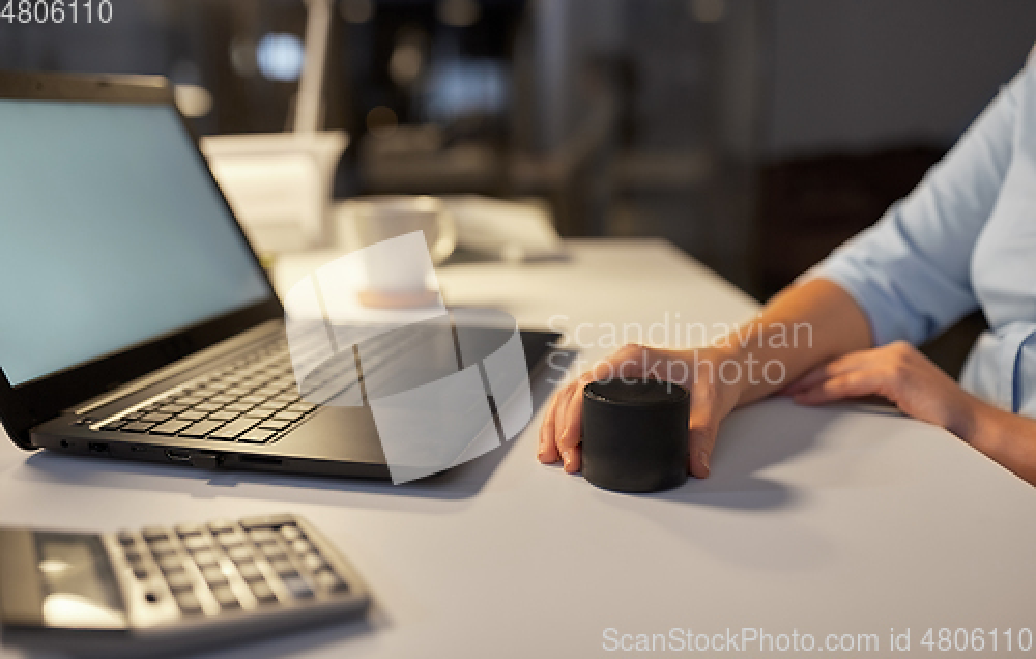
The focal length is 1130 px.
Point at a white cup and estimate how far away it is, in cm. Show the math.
Position in the image: (392, 226)
Endpoints: (392, 195), (405, 305)
Size in the image = √((405 − 392)² + (305 − 195)²) = 111 px
Real size ≈ 10.6 cm
Distance from the camera = focal length × real size / size in the image = 1130 × 10.6 / 111 = 107.9 cm
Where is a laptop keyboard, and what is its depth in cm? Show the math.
Position in the image: (226, 403)
Endpoints: (100, 430), (297, 388)
Size in the image = √((297 − 100)² + (430 − 388)²) = 201 px
Real size ≈ 12.5 cm
Distance from the camera = focal length × real size / size in the image = 1130 × 12.5 / 201 = 70.3 cm
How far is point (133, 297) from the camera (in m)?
0.772
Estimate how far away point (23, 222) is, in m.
0.702
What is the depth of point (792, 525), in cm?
59.8
